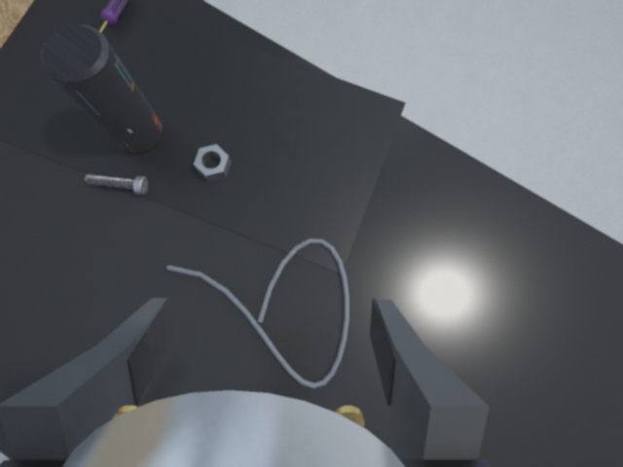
Q1. How far is the bolt located at [120, 183] from where the picture was taken, in inches? Roughly is fine. Don't use digits.
A1. sixteen inches

Q2. Let me know the depth of the screwdriver located at [113, 12]. (Unit: inches) Roughly is fine. Don't use digits.
A2. eighteen inches

Q3. What is the distance between the nut located at [208, 155] and pixel [502, 335], measured point to point, in inches? Roughly is fine. Don't use digits.
A3. fourteen inches

Q4. Now find how far pixel [255, 171] is from the bolt located at [120, 183]. (Unit: inches) Roughly is fine. Don't use digits.
A4. six inches

Q5. Is pixel [483, 89] more remote from the camera than the nut located at [208, 155]? Return a boolean.
A5. true

Q6. For the log: distance between pixel [364, 376] and the screwdriver located at [113, 12], in inches? Roughly is fine. Don't use digits.
A6. nineteen inches

